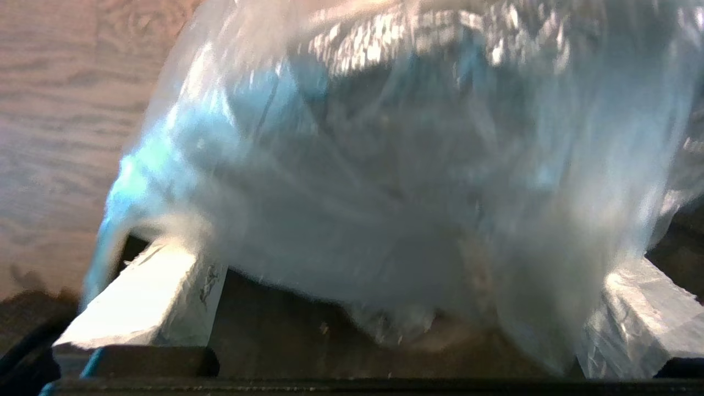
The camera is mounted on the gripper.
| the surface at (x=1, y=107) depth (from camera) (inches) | 16 |
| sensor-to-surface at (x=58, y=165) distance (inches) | 16 |
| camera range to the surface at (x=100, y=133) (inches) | 16 |
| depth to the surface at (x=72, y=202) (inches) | 17 |
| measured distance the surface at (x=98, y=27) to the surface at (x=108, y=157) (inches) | 5 |
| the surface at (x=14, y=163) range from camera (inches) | 16 |
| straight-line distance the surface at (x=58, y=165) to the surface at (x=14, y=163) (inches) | 2 |
